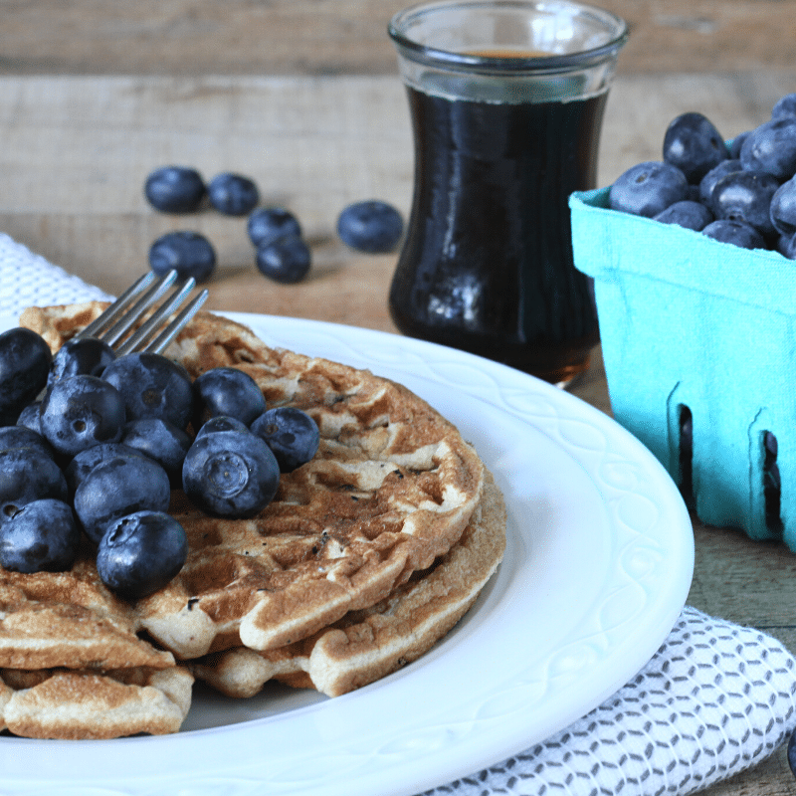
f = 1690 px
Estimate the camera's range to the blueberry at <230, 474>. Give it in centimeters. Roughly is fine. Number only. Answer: 27
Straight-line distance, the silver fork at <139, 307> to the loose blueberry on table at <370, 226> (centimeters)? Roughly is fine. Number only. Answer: 13
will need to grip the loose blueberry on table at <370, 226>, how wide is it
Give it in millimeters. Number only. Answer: 17
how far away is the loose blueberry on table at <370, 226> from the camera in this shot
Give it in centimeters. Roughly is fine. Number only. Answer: 45
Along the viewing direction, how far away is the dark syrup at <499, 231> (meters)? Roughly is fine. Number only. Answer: 0.36
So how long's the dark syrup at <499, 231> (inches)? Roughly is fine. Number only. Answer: 2
